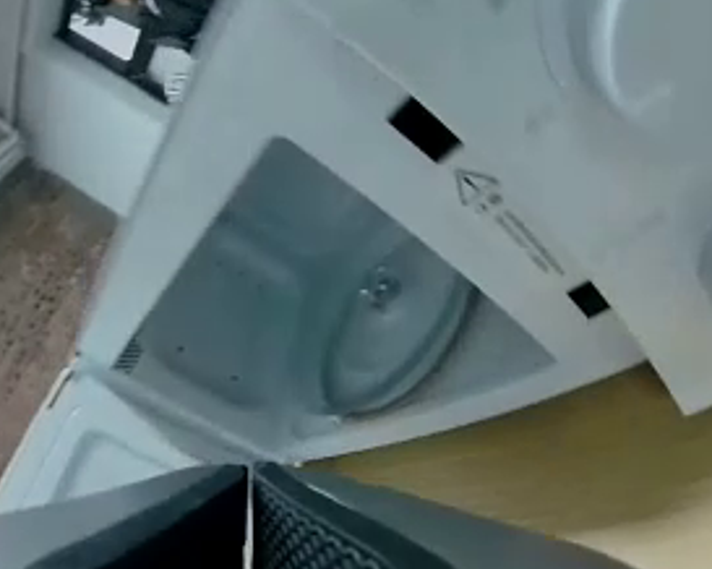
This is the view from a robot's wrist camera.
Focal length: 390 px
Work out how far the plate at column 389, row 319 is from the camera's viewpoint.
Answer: That's 0.338 meters.
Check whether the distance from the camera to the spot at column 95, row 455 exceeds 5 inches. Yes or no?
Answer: Yes
